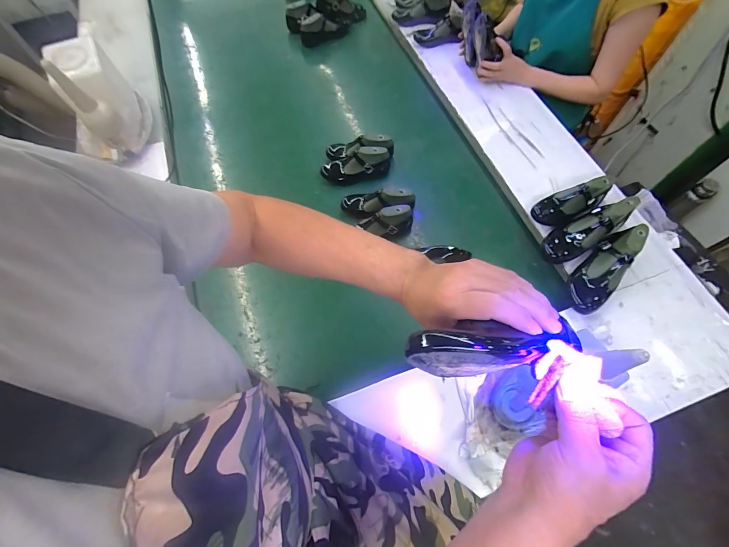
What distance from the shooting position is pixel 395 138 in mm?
1023

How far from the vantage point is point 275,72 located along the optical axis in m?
1.280

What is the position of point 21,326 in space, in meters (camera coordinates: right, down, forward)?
(-0.167, 0.026, 0.160)

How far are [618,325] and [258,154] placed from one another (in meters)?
1.102

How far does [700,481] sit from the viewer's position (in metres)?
1.207

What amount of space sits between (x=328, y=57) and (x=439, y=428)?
1339mm

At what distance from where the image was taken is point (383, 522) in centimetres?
45.5

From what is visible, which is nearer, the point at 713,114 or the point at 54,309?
the point at 54,309

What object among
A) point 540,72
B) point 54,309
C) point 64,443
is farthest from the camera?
point 540,72

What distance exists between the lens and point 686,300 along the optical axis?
2.360ft

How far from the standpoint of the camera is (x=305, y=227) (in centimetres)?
39.6

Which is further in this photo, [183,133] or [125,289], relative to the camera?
[183,133]

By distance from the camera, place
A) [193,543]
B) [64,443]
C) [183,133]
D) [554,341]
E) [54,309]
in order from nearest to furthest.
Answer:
[64,443]
[54,309]
[193,543]
[554,341]
[183,133]

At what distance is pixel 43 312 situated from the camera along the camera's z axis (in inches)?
6.67

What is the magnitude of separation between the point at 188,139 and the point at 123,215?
1094mm

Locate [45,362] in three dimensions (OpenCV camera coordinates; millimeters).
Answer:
(-157, 44, 162)

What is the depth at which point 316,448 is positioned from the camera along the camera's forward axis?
45.3 cm

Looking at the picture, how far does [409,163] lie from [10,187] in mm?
948

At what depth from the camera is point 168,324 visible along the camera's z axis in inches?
8.99

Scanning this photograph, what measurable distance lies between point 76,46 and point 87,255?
1.138 m

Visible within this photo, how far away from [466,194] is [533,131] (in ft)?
0.919

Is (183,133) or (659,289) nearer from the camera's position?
(659,289)

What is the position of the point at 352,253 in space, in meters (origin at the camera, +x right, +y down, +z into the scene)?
(-0.014, -0.023, 0.387)
